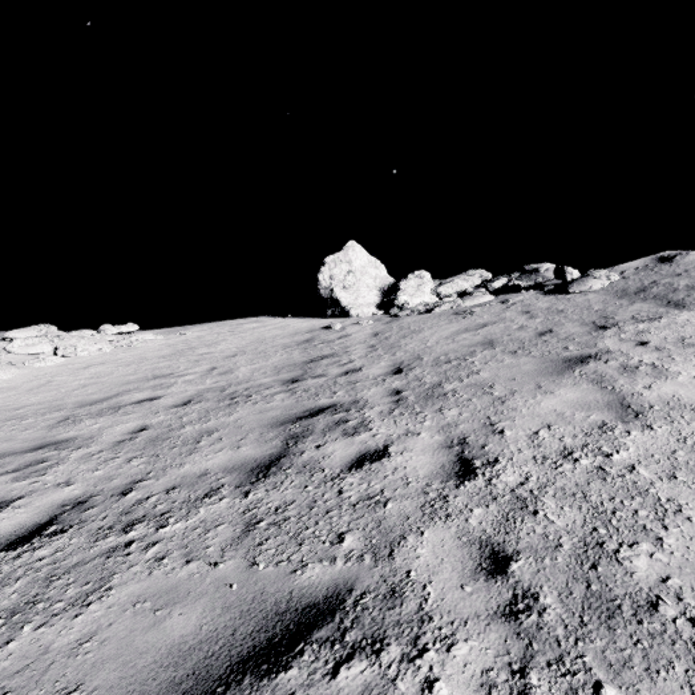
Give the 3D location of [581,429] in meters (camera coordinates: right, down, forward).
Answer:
(2.48, 0.87, 4.48)

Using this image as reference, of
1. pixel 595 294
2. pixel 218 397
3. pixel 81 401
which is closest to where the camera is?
pixel 218 397

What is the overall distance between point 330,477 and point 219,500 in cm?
109

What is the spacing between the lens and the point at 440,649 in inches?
84.9

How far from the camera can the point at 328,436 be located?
5.43 metres

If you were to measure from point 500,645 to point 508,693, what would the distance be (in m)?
0.25

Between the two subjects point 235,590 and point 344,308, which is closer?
point 235,590

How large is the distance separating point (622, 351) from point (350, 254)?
12.4 m

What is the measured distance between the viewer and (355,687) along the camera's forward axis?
2004 millimetres

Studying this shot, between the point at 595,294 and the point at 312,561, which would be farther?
the point at 595,294

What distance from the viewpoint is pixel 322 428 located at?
574 centimetres

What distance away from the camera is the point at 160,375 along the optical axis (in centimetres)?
1074

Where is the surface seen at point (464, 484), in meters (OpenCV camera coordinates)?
(1.06, 1.23, 3.84)

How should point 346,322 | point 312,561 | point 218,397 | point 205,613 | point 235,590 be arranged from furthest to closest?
point 346,322 > point 218,397 > point 312,561 > point 235,590 > point 205,613

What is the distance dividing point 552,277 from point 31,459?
14745 millimetres

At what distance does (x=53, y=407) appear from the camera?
8669 millimetres

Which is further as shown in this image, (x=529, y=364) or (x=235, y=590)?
(x=529, y=364)

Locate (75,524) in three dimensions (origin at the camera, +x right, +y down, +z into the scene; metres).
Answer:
(-2.61, 1.69, 4.12)

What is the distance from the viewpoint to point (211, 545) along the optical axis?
3427 millimetres

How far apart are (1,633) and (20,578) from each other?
27.6 inches

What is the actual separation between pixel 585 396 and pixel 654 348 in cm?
237

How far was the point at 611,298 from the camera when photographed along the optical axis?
10.8m

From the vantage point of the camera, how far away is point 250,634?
7.92ft
